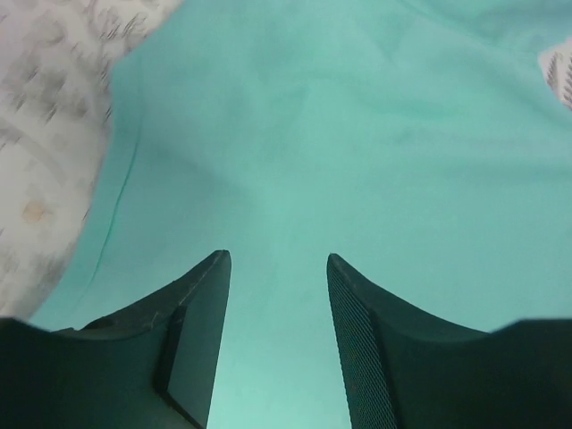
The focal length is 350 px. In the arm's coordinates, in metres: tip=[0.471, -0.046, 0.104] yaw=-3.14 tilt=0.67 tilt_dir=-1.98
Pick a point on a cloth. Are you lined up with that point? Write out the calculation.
Cloth: at (390, 134)
Where the gripper would land if it went straight down: (239, 215)
Offset right in the image ≈ 0.099 m
Offset up in the image ≈ 0.049 m
Image right, in the arm's axes = (cos(yaw), sin(yaw)) = (cos(-3.14), sin(-3.14)) = (-1.000, -0.002)
Image up, in the arm's axes = (-sin(yaw), cos(yaw)) = (0.002, -1.000)
Move = offset right × image right + offset up × image up = 0.099 × (-1.000, -0.002) + 0.049 × (0.002, -1.000) = (-0.099, -0.049) m
Goal = tip + move = (0.471, -0.046) + (-0.099, -0.049) = (0.372, -0.095) m
Distance to move = √((-0.099)² + (-0.049)²) = 0.110 m
Lined up (within 0.02 m)? 0.110 ≥ 0.02, so no
